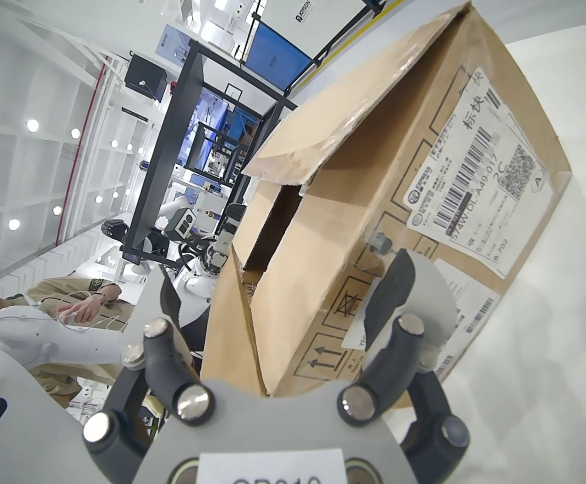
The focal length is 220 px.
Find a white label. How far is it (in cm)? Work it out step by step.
Location: (308, 466)
Endpoints: (198, 466), (344, 466)
Size in the image = 344 - 198 = 146 px
Actual size ≈ 3.5 cm
Distance = focal length × actual size / size in the image = 220 × 3.5 / 146 = 5.3 cm
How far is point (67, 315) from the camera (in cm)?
81.1
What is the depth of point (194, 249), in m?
0.482
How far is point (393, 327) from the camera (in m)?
0.070
